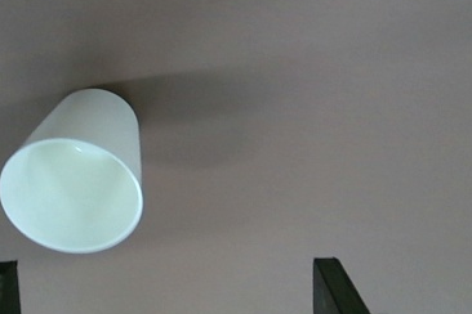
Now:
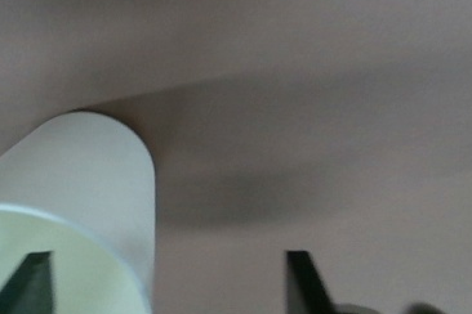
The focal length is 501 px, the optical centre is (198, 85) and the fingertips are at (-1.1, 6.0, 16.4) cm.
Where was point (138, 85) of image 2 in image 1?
[131, 73]
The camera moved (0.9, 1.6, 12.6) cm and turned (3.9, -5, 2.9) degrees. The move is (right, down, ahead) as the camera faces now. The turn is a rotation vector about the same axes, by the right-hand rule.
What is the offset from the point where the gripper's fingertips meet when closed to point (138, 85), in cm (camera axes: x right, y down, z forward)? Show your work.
In image 1: (131, 73)
Lens distortion: small
Corrected for the turn = (131, 73) rotated by (-3.9, 5, -2.9) degrees = (175, 109)
Parallax in x = 175 - 138 = 37 px
Pixels from centre = 175 - 198 = -23 px
Depth = (focal length * move right - pixels from centre * move ahead) / parallax = (501 * 0.9 - (-23) * 12.6) / 37 = (450.9 - (-289.8)) / 37 = 740.7 / 37 = 20.0 cm
Right of the camera = (x - centre x) * depth / focal length = (138 - 198) * 20.0 / 501 = -2.4 cm
Down from the camera = (y - centre y) * depth / focal length = (85 - 85) * 20.0 / 501 = 0.0 cm
From the fingertips = (right, down, depth) - fingertips = (-2.4, 0.0, 20.0) - (-1.1, 6.0, 16.4) = (-1.3, -6.0, 3.6) cm
Between the fingers? no
